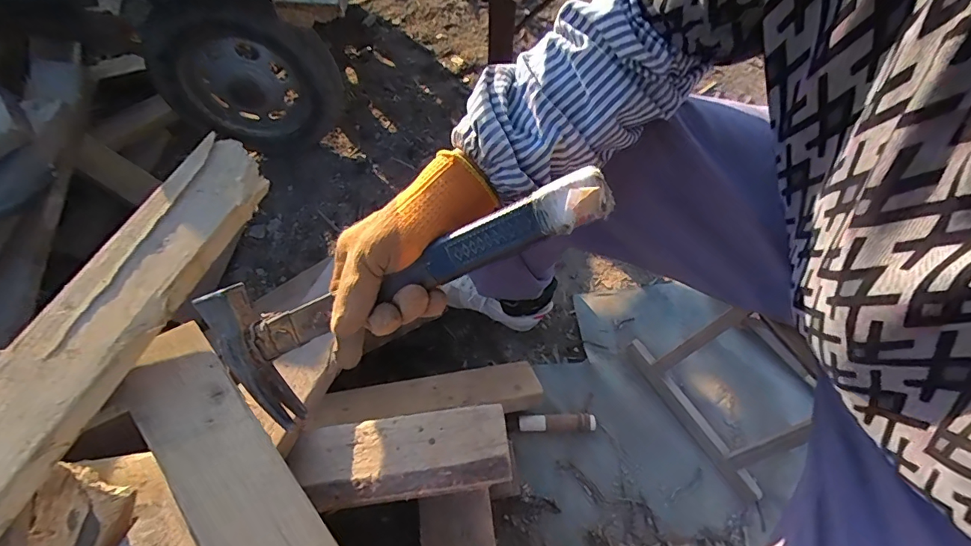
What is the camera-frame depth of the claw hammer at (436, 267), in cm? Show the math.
Edge pixels: (209, 341), (613, 206)
Physical size parallel to the image plane ≈ 33.5 cm
Size in pixels = √((613 - 209)² + (341 - 206)²) = 426 px
Focal length ≈ 450 px
Depth = focal length · physical size / size in pixels = 450 · 33.5 / 426 = 35.4 cm
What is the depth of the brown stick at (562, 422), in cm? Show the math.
Edge pixels: (518, 423), (596, 422)
Physical size parallel to the image plane ≈ 13.9 cm
Size in pixels = √((596 - 518)² + (423 - 422)²) = 78 px
Depth = focal length · physical size / size in pixels = 450 · 13.9 / 78 = 80.2 cm
